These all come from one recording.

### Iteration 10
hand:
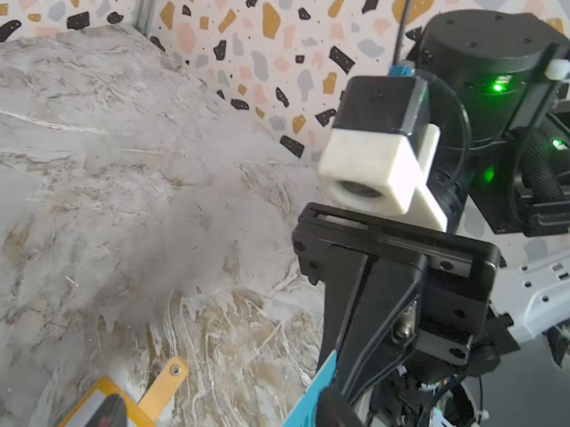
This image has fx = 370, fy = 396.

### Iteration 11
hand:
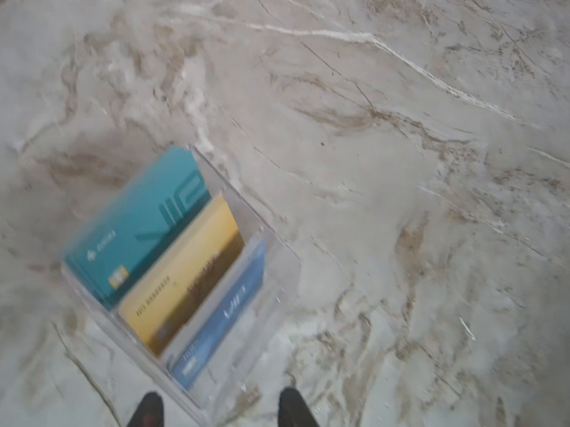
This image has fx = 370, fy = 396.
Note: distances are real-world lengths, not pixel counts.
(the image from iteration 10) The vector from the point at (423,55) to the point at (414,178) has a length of 9.6 cm.
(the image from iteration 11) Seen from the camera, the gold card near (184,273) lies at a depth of 20.5 cm.
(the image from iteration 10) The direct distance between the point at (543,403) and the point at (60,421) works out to 67.8 cm.
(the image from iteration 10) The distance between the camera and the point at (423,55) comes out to 22.3 cm.
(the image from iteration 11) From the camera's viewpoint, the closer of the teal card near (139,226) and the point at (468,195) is the teal card near (139,226).
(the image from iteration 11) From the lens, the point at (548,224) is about 41.2 cm away.
